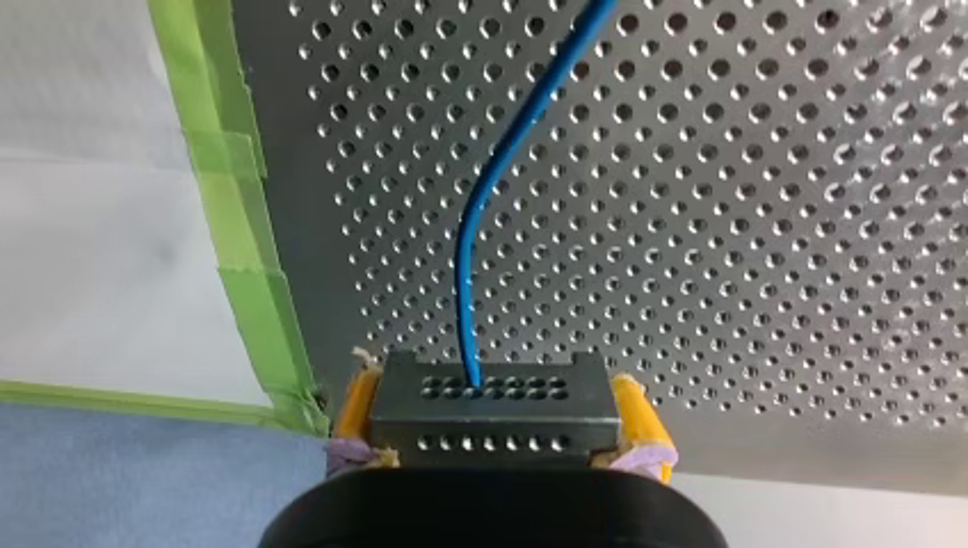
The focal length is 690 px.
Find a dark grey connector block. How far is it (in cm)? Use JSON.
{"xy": [491, 403], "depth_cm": 12.4}
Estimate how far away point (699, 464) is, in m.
0.46
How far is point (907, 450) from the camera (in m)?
0.42
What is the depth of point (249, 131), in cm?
36.1
